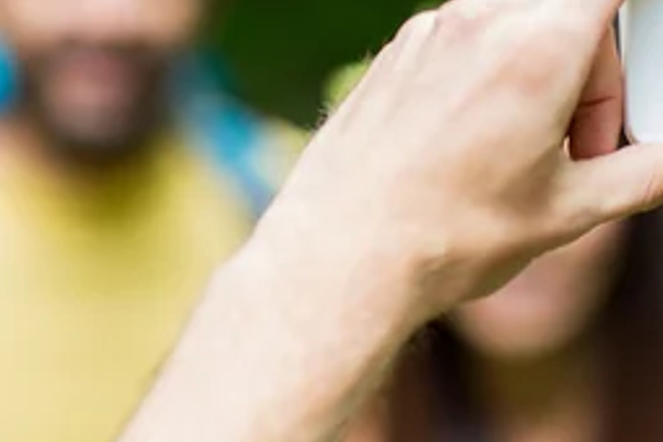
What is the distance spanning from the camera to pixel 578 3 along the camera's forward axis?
3.27 feet

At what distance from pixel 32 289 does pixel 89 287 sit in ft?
0.28

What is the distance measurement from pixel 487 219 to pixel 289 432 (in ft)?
0.47

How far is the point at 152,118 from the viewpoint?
3507 mm

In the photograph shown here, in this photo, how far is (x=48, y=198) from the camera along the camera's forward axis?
3.41 m

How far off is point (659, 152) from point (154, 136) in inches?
98.3

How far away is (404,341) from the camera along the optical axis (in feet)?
3.28

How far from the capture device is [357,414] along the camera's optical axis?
967 mm

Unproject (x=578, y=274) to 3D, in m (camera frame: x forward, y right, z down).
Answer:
(2.84, 0.32, 0.07)

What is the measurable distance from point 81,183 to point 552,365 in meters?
0.93

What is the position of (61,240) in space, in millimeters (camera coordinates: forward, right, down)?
(3364, -412, 30)

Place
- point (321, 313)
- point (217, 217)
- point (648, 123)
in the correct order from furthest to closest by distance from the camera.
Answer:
1. point (217, 217)
2. point (648, 123)
3. point (321, 313)

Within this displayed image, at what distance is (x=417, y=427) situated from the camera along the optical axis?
2950mm

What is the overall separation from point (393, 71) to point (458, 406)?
6.40ft

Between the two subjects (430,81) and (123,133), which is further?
(123,133)

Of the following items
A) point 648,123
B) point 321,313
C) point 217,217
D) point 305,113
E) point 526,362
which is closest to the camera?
point 321,313

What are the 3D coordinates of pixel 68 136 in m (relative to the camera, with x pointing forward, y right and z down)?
(3.45, -0.41, -0.13)

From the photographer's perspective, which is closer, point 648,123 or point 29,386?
point 648,123

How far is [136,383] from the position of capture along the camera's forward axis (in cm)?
331

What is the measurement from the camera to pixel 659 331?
283cm

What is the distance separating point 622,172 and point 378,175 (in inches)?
5.2

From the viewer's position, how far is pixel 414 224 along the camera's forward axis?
3.21 ft

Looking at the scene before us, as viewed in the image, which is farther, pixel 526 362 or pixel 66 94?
pixel 66 94
